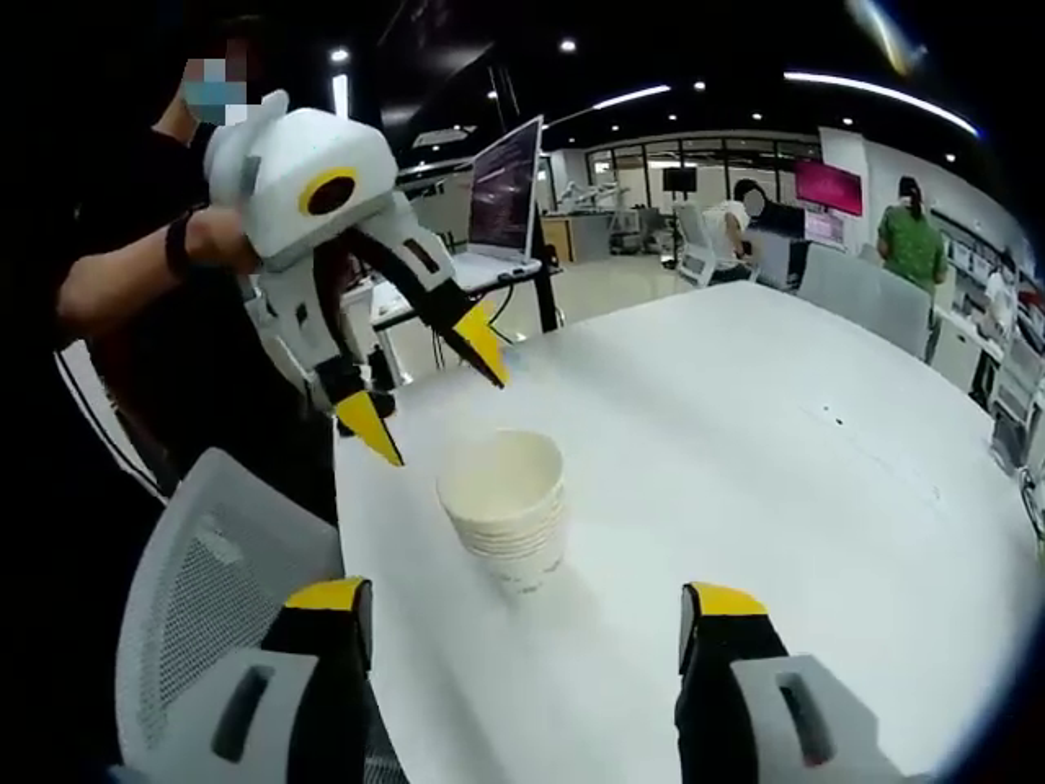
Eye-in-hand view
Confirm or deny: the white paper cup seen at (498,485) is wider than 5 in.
no
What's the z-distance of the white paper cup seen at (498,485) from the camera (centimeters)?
about 19.4 cm
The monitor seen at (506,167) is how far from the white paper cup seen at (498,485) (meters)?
about 0.563 m
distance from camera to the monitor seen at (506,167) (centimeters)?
about 48.6 cm
